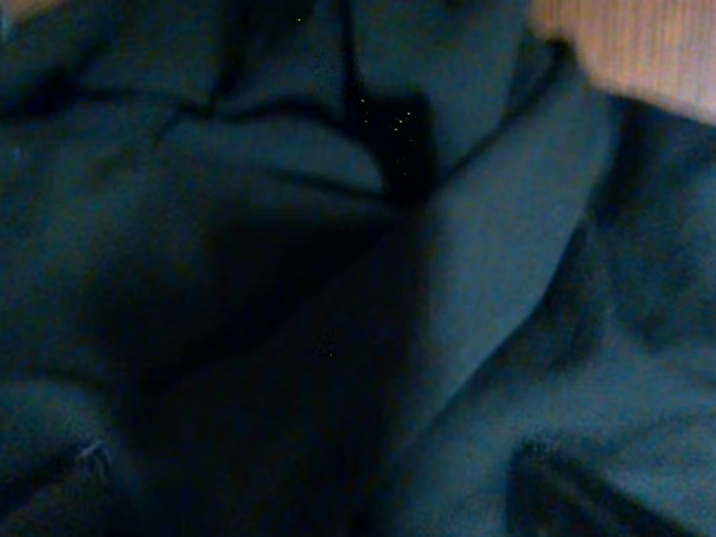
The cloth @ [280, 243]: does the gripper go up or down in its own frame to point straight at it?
Up
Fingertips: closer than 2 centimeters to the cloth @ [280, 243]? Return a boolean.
False
